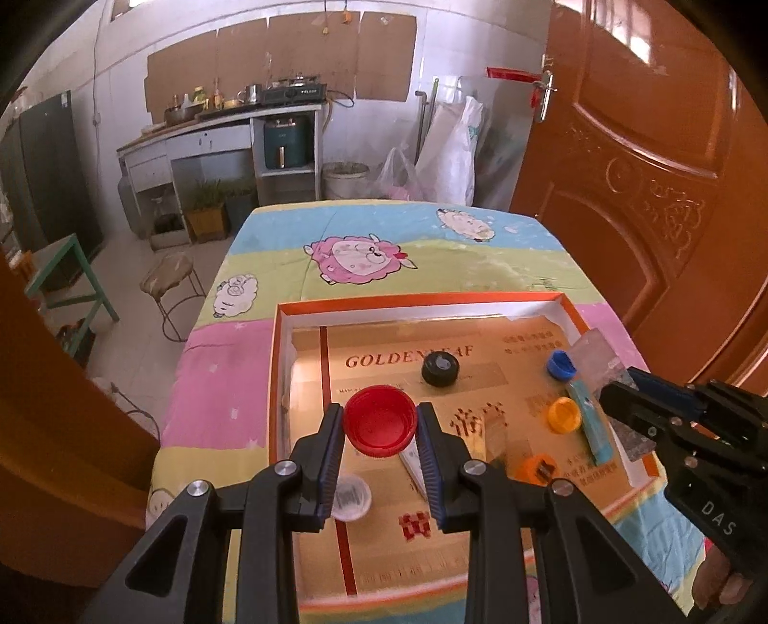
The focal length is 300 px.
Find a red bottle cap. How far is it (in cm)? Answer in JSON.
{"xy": [379, 414], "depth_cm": 11.8}
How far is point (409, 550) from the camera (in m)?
0.15
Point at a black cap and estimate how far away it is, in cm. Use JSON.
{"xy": [441, 367], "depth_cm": 22.6}
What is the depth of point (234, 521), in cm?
6.1
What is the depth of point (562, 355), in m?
0.24
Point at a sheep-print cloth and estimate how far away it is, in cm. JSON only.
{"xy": [324, 250], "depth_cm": 35.4}
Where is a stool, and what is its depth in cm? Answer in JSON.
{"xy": [174, 267], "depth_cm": 90.5}
